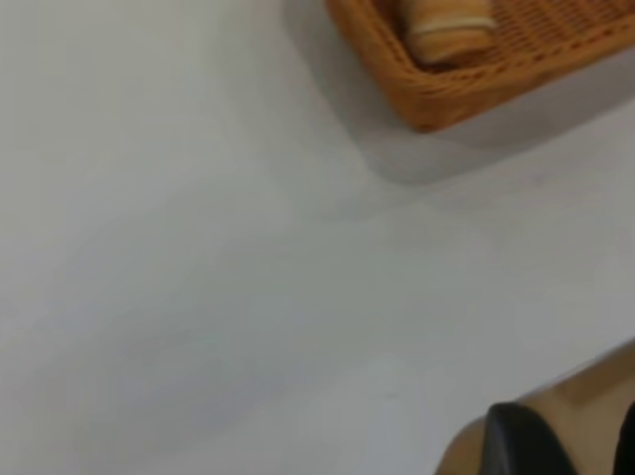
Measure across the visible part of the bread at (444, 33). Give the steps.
True size ≈ 5.4 cm
Endpoints: (405, 33), (489, 33)
Apparent size = 489 - 405 = 84 px
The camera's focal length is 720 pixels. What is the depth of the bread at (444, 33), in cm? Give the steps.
Distance from the camera = focal length × true size / apparent size = 720 × 5.4 / 84 = 46.3 cm
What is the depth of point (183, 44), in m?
0.54
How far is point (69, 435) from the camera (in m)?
0.42
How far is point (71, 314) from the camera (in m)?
0.45
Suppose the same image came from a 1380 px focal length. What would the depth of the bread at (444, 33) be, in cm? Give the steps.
Distance from the camera = focal length × true size / apparent size = 1380 × 5.4 / 84 = 88.7 cm
